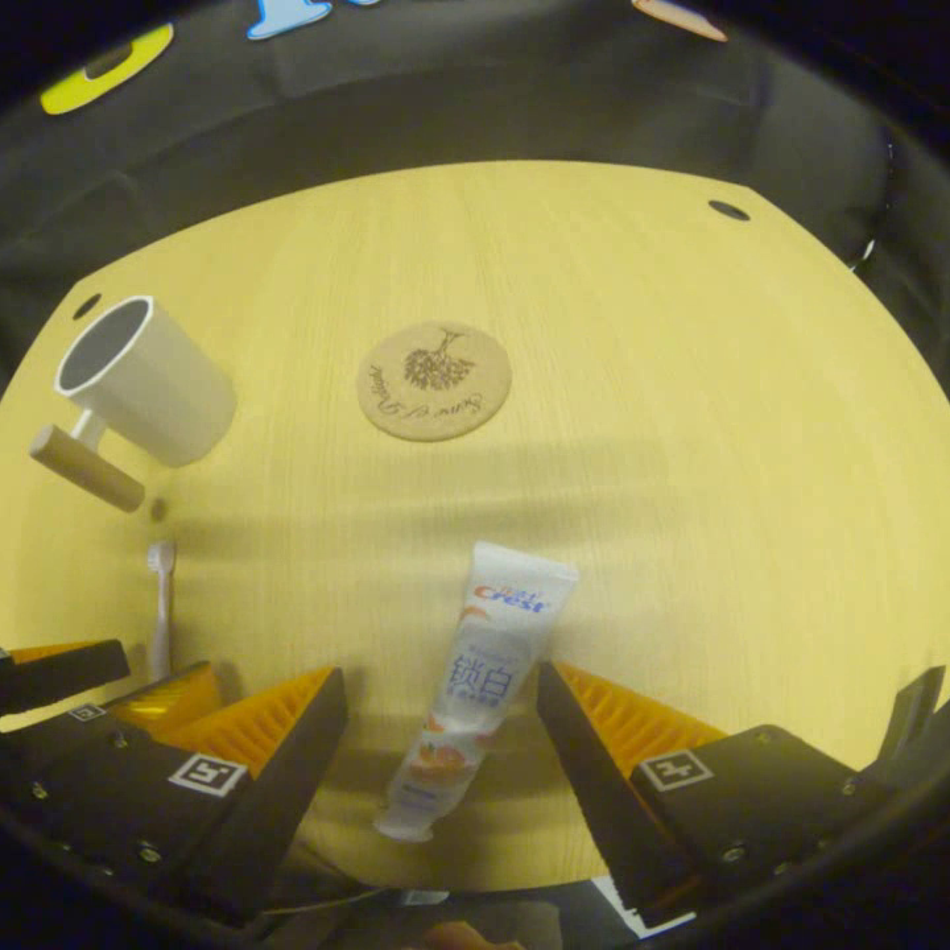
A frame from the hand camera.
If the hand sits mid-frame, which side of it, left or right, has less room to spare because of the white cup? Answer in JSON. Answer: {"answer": "left"}
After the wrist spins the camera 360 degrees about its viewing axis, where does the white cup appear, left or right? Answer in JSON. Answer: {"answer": "left"}
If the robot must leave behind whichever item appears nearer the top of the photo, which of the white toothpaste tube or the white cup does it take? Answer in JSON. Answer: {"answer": "the white toothpaste tube"}
